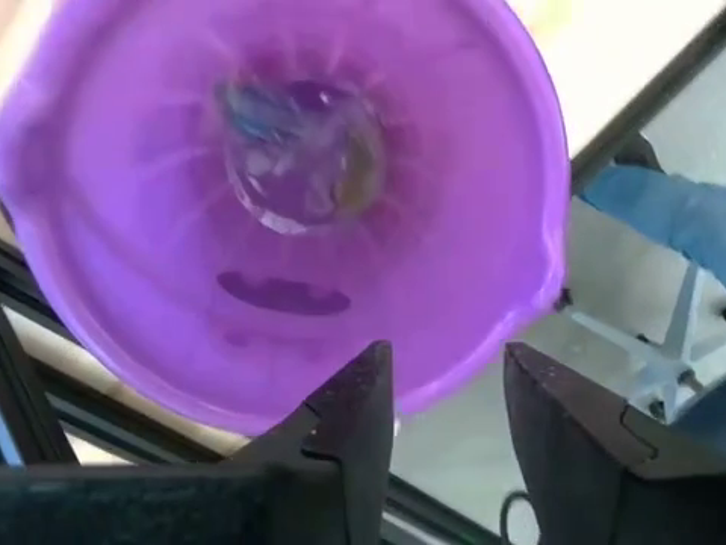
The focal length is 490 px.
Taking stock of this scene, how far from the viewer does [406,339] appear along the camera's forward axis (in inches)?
8.03

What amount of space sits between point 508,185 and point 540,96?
3.8 cm

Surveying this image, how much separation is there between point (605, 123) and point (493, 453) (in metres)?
1.417

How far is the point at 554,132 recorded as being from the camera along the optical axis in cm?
14.8

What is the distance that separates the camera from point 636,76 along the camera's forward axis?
277mm

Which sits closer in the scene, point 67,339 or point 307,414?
point 307,414

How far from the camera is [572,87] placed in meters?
0.276

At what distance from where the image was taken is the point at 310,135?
0.240 metres

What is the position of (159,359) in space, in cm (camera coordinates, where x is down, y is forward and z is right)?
(3.0, 17.6, -7.0)

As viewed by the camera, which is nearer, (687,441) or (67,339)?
(687,441)

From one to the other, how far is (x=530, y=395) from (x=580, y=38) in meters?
0.254

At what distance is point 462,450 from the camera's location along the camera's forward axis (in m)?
1.485

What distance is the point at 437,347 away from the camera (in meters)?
0.192

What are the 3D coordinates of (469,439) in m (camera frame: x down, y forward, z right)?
(0.513, 1.471, 0.328)

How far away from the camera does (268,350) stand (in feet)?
0.674

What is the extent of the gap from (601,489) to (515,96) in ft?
0.416

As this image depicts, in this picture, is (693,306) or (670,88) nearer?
(670,88)
